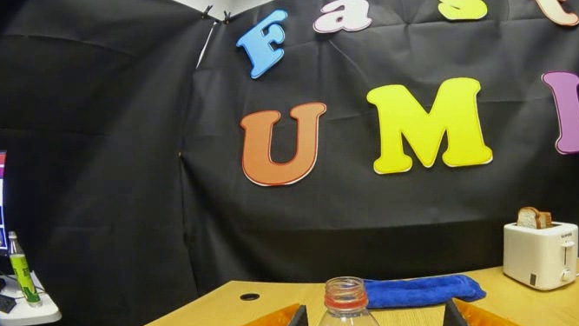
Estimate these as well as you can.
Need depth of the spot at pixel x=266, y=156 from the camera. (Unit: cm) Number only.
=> 88.2
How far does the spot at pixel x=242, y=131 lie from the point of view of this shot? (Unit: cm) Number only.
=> 94.3
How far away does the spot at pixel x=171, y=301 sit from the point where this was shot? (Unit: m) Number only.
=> 0.777
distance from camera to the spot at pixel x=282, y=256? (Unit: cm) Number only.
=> 79.1
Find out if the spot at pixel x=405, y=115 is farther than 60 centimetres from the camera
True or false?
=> true
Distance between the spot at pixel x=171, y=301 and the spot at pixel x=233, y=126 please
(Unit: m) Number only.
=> 0.699
